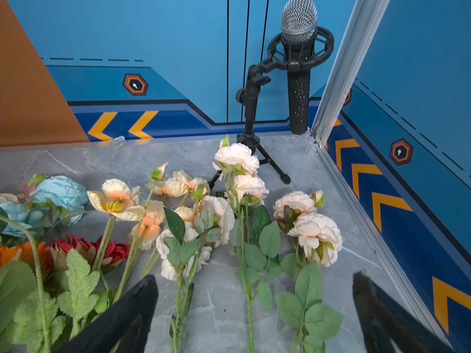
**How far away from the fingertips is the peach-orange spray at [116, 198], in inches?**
~10.4 inches

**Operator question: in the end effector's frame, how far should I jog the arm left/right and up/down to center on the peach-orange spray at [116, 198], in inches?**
left by 7.7 inches and down by 2.6 inches

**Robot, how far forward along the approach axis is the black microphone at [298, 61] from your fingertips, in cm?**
~26.3 centimetres

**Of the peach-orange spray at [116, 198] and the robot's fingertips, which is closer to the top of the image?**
the peach-orange spray at [116, 198]

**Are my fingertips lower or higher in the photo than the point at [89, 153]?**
lower

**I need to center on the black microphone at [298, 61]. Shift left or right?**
right

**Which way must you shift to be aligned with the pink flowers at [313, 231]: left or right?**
right

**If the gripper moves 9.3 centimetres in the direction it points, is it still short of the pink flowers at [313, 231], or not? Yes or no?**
yes

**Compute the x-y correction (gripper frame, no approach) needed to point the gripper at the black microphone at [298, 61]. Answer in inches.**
right by 2.4 inches and up by 3.7 inches

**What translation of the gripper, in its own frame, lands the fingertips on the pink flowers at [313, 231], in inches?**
right by 3.2 inches, down by 4.3 inches and forward by 6.2 inches

